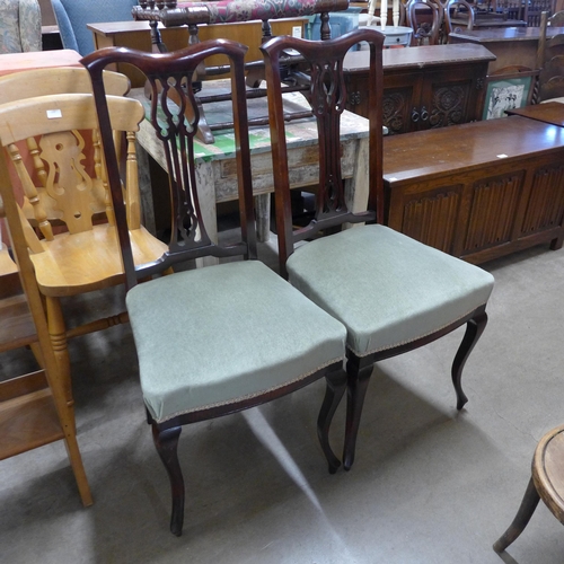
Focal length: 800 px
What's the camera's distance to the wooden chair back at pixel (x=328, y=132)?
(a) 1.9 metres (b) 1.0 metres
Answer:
(a) 1.9 metres
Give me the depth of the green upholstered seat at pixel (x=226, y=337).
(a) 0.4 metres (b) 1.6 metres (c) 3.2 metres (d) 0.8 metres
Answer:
(b) 1.6 metres
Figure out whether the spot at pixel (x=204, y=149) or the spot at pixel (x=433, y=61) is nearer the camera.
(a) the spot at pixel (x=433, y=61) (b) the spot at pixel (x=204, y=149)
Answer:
(b) the spot at pixel (x=204, y=149)
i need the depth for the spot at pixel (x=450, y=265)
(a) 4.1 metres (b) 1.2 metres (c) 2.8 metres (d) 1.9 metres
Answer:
(d) 1.9 metres
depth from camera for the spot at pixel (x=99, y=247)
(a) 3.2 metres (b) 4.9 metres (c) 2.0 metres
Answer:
(c) 2.0 metres
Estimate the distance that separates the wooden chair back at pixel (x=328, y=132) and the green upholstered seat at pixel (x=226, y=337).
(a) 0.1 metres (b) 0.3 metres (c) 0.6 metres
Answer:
(c) 0.6 metres
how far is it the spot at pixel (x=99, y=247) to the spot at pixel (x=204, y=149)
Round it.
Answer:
0.4 metres
